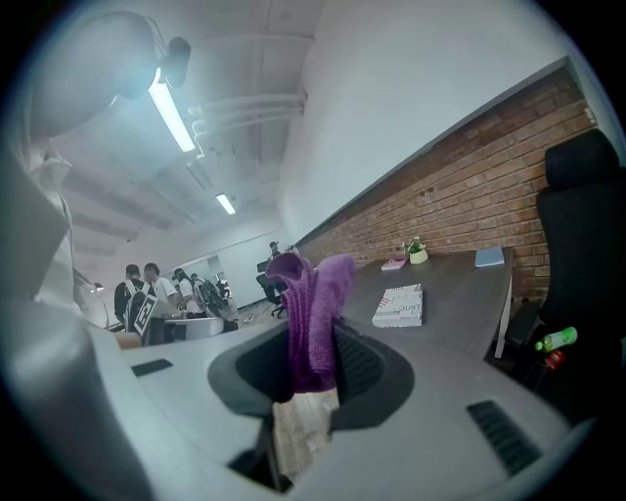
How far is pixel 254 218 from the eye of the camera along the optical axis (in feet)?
15.364

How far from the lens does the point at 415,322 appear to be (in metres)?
0.394

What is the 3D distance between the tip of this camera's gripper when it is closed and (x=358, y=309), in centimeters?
66.0

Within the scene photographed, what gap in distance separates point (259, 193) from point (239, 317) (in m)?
3.473

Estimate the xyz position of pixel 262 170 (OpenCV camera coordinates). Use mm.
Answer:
(-1096, -1707, 2993)

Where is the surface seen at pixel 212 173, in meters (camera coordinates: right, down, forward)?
(-1.702, -1.265, 2.108)

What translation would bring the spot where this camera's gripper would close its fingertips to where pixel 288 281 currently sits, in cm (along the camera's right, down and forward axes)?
(-1.1, -2.8, 0.1)

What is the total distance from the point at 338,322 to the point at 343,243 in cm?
201.9

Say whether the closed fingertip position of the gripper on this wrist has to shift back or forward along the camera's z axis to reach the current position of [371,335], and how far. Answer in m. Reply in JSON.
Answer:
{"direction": "back", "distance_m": 0.033}

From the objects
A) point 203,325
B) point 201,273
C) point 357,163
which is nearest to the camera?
point 203,325

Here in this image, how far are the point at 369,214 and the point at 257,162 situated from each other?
8.255 feet

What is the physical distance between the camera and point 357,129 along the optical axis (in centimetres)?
95.5

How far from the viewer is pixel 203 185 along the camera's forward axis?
2282 mm

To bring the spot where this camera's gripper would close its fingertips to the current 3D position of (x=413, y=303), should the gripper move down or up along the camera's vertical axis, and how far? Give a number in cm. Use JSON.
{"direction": "down", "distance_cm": 15.8}

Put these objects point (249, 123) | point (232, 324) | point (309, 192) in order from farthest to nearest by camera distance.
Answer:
point (309, 192), point (249, 123), point (232, 324)

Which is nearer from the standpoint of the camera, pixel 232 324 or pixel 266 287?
pixel 232 324

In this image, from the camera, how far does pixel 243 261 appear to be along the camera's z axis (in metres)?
4.444

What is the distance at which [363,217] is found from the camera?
1501 mm

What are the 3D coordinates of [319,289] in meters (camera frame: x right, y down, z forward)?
(0.005, 0.030, 0.102)

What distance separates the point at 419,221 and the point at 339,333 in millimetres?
1170

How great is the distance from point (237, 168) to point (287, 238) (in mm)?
2762

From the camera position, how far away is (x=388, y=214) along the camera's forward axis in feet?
3.877

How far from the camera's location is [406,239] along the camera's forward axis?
1086 mm

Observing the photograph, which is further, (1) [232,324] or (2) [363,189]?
(2) [363,189]

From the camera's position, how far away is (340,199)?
1.534m

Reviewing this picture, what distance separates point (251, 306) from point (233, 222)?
9.069ft
